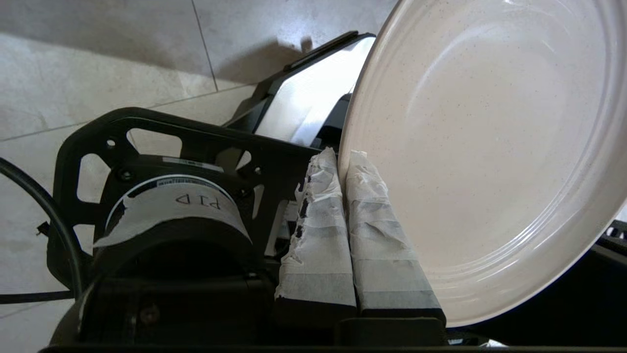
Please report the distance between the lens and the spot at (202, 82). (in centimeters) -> 64.3 centimeters.
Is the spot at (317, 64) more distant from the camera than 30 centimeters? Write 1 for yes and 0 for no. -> 1
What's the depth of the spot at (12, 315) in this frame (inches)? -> 25.2 inches.
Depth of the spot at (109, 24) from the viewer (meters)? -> 0.551 meters.
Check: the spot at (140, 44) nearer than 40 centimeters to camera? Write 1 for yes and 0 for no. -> 0
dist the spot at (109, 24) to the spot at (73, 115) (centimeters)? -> 18.5 centimeters.
